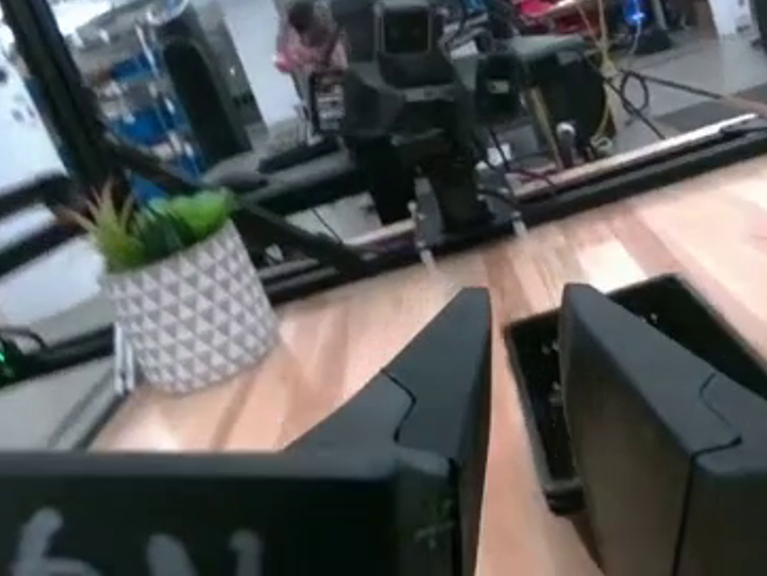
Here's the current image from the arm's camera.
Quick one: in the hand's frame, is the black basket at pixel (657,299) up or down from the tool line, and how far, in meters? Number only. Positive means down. 0.152
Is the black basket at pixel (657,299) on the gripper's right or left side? right
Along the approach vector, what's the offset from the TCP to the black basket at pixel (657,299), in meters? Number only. 0.278
